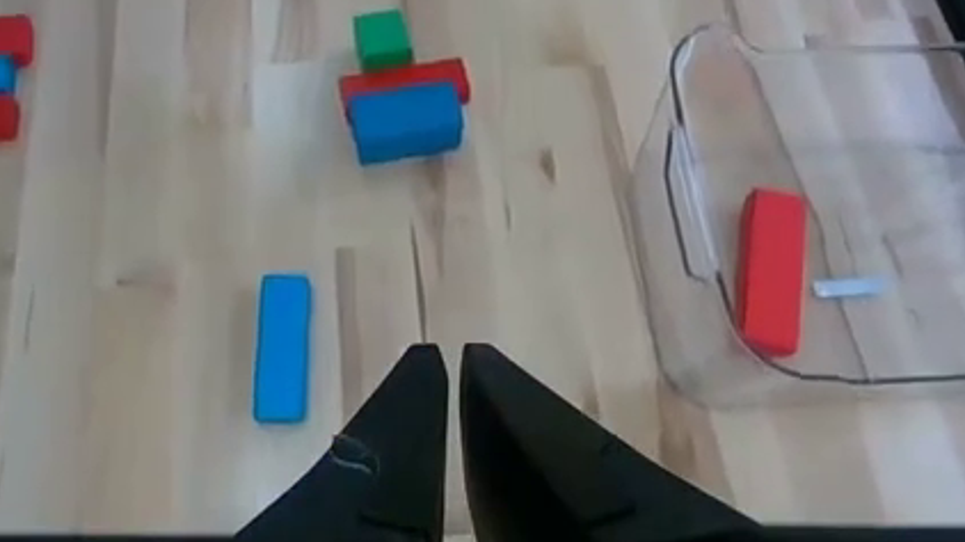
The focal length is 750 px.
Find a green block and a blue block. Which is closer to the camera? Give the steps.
Green block: pixel (380, 28), depth ~ 43.6 cm
Blue block: pixel (284, 337), depth ~ 37.8 cm
Compare the depths: 37.8 < 43.6
Answer: blue block
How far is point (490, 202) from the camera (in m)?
0.425
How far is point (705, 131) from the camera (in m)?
0.443
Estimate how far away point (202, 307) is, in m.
0.400
